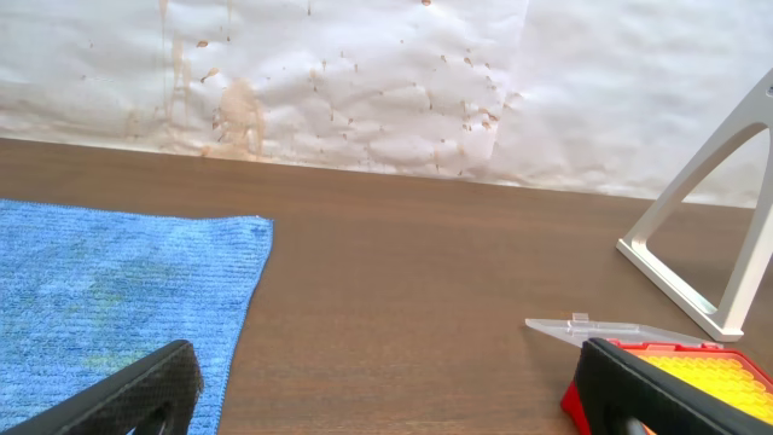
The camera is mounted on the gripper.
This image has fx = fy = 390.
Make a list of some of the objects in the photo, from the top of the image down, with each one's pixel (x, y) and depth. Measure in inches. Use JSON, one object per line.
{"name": "white plastic stand", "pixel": [754, 114], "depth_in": 14.4}
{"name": "blue towel", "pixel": [86, 295], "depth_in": 12.5}

